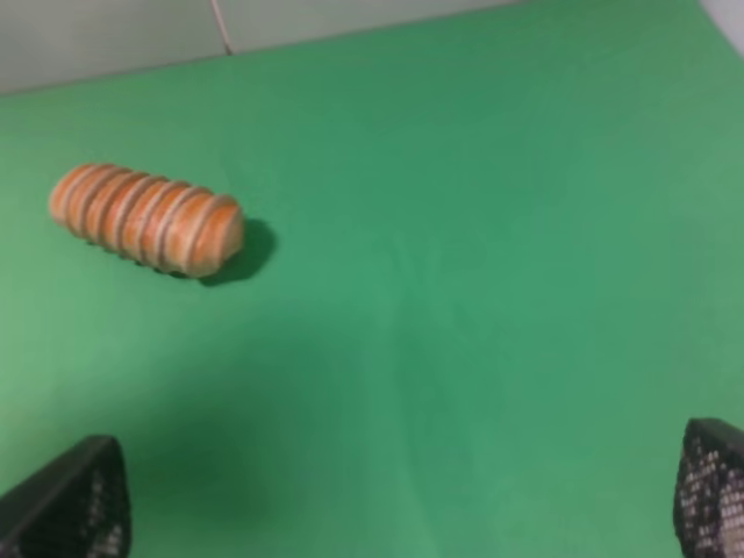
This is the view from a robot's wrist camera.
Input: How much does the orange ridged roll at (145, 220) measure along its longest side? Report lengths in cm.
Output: 13.9 centimetres
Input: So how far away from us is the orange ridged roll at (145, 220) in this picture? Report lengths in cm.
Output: 44.8 centimetres
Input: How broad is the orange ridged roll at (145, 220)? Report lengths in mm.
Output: 60 millimetres
